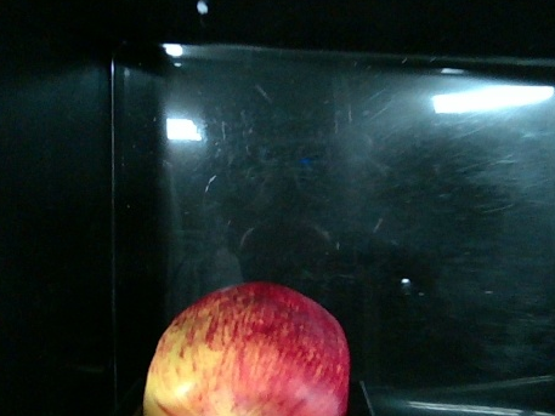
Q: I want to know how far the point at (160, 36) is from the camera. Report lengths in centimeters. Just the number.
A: 21.7
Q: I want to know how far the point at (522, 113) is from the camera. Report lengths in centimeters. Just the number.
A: 21.7
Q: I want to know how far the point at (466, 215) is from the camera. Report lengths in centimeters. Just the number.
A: 22.5
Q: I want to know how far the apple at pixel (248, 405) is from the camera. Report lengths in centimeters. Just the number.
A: 12.2
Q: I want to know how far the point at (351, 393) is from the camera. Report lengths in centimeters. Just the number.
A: 14.6
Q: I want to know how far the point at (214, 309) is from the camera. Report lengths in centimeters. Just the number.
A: 14.3
